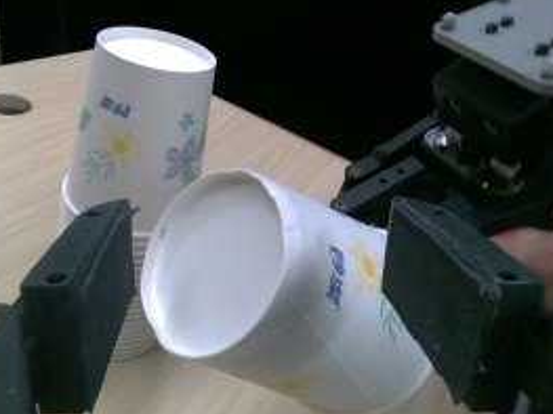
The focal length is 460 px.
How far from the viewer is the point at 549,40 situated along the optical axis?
0.560 feet

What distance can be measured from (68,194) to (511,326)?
7.87 inches

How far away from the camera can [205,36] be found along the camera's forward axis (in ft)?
3.996

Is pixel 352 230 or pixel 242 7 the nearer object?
pixel 352 230

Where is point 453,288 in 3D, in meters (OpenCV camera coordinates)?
(0.030, 0.014, 0.082)

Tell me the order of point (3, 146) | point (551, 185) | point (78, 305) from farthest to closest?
point (3, 146) → point (551, 185) → point (78, 305)

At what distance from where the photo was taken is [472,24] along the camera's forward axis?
184mm

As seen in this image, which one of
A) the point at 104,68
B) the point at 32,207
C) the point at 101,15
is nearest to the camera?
the point at 104,68

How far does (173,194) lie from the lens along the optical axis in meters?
0.211

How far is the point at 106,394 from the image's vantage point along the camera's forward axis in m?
0.248

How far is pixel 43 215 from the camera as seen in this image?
0.340 metres

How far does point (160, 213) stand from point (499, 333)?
0.164m

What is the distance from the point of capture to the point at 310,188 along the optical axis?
20.29 inches

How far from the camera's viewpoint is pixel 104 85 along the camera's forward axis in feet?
0.597

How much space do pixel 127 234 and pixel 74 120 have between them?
0.428m

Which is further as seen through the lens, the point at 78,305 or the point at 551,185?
the point at 551,185

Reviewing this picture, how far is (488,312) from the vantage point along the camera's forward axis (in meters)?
0.074

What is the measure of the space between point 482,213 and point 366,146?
97.2 cm

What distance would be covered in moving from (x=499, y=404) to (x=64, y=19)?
164.5cm

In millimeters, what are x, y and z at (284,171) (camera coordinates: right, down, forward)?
(8, -41, 529)

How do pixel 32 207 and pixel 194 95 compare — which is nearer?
pixel 194 95

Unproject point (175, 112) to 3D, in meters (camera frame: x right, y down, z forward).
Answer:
(-0.043, -0.040, 0.189)

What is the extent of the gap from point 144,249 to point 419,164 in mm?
137
